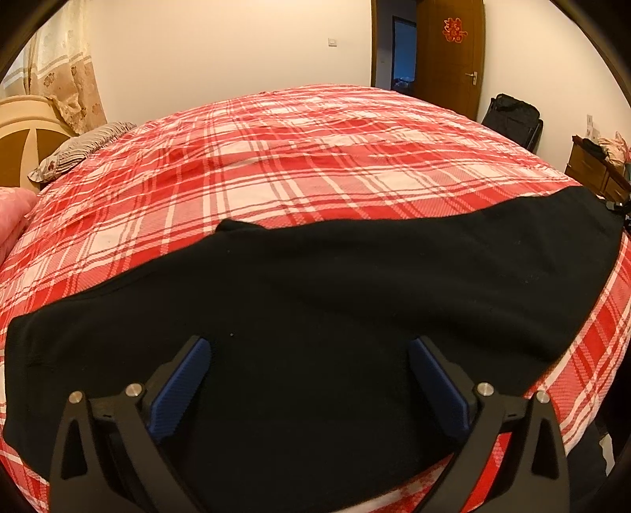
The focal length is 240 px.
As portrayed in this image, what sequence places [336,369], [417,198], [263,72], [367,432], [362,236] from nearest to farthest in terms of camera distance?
1. [367,432]
2. [336,369]
3. [362,236]
4. [417,198]
5. [263,72]

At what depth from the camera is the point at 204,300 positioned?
12.5 centimetres

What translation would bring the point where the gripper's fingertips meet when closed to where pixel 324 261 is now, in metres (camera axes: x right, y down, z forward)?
(0.010, -0.039, 0.009)

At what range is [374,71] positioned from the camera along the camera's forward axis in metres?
1.848

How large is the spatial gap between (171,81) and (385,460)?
2.288 m

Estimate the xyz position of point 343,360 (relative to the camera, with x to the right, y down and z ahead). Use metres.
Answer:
(0.017, 0.043, 0.106)

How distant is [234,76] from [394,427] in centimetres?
229.5

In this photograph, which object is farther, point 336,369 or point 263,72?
point 263,72

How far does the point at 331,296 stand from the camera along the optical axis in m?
0.127

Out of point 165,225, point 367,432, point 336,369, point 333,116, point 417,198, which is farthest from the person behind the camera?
point 333,116

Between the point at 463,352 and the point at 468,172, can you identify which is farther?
the point at 468,172

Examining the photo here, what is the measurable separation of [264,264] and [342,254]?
46 millimetres

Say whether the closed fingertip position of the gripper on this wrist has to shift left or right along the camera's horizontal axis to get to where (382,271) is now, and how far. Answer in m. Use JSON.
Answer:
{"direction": "right", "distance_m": 0.044}

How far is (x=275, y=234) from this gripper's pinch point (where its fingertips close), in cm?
6.2

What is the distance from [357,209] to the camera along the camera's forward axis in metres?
0.205

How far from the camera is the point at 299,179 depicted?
0.244m

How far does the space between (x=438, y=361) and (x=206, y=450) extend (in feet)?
0.339

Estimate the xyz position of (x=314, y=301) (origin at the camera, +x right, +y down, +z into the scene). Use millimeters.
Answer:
(3, 17, 125)

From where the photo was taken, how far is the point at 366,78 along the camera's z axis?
188.6 centimetres

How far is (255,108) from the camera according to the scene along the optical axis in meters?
0.624

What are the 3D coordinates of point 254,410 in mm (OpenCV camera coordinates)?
(-23, 62, 90)

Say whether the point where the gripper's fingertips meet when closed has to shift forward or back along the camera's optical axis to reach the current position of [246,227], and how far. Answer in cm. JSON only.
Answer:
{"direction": "forward", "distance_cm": 2.3}

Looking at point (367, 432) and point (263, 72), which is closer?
point (367, 432)

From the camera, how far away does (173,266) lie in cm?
13.8

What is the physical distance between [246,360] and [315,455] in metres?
0.054

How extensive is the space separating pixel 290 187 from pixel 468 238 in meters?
0.171

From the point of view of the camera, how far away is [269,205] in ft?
0.678
